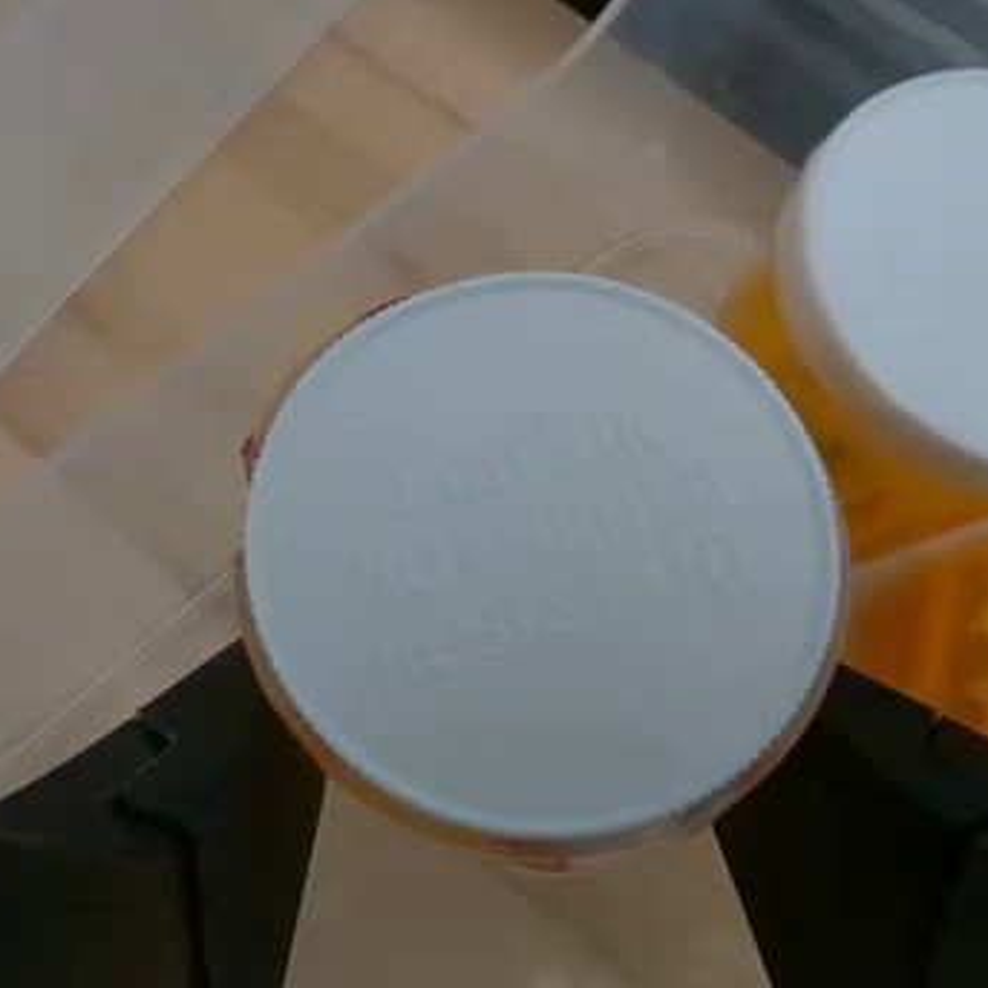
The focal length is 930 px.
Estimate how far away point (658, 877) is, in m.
0.140
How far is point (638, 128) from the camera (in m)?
0.175
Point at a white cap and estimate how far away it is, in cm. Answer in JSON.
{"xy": [545, 551], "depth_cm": 6.8}
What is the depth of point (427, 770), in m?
0.062
